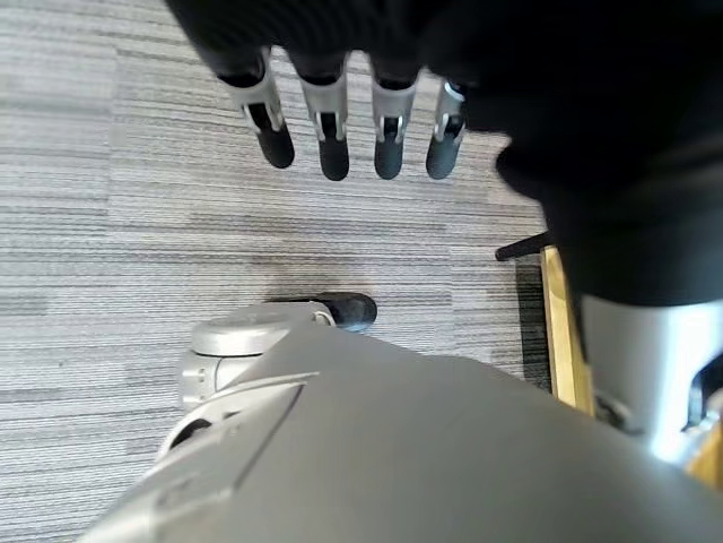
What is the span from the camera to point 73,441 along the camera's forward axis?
481 mm

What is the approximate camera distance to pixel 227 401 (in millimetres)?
163

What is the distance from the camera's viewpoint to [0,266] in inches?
18.71

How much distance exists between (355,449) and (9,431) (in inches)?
23.98

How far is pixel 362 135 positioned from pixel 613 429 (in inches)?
24.13

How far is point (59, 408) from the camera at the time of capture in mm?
480

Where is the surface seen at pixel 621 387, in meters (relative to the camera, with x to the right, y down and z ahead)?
(0.073, 0.027, 0.101)

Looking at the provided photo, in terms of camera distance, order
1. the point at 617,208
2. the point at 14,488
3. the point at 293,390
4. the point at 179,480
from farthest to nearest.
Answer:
the point at 14,488, the point at 293,390, the point at 179,480, the point at 617,208

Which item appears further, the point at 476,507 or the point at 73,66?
the point at 73,66

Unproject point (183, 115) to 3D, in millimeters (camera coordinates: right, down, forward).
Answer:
(-285, -272, 546)

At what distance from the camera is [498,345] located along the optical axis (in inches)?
26.06

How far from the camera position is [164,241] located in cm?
52.7

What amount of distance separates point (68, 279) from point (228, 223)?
227 mm

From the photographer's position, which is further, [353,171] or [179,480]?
[353,171]

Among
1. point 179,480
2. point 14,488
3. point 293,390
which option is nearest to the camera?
point 179,480

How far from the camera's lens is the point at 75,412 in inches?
19.07

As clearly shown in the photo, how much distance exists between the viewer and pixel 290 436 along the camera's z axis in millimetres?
118

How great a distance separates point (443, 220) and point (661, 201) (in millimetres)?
606

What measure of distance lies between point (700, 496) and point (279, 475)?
10.9 cm

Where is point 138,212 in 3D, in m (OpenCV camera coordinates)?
(-0.338, -0.118, 0.521)

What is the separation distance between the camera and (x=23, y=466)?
1.527 ft

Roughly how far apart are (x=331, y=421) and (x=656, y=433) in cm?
10.0

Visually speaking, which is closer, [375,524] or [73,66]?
[375,524]
